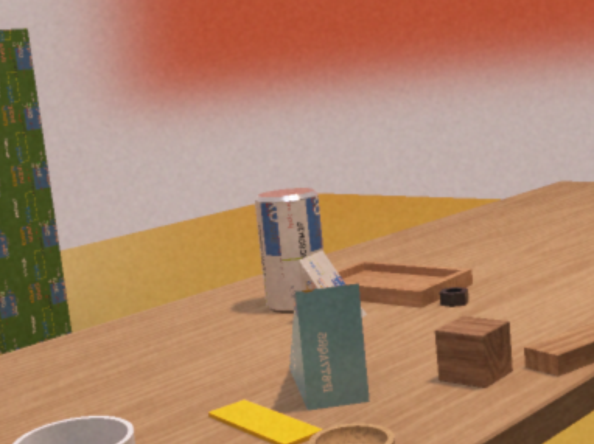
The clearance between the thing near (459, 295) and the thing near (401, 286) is 0.8 cm.
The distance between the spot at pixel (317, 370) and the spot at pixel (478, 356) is 12.1 cm.
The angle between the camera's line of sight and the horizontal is 10 degrees.
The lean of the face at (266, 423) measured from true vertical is 90 degrees.
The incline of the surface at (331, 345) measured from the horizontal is 90 degrees.
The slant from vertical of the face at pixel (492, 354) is 0 degrees.
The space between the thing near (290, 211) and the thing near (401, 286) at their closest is 0.5 cm.
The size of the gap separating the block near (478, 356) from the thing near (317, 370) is 6.0 cm.
